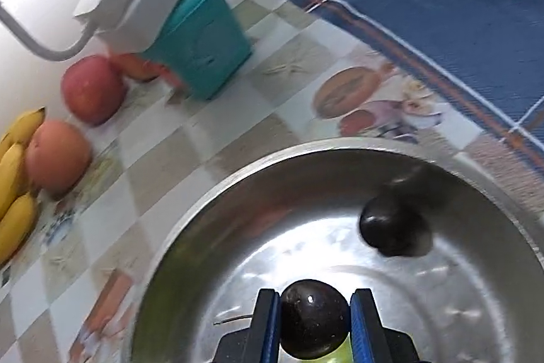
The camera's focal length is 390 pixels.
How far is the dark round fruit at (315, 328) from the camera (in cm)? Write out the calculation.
Actual size ≈ 2.6 cm
Edges: (315, 279), (315, 358)
Size in pixels = 358 − 279 = 79 px
Distance from the camera = focal length × actual size / size in pixels = 390 × 2.6 / 79 = 12.8 cm
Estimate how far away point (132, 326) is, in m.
0.202
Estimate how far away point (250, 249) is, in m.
0.231
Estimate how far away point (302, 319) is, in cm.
12.0
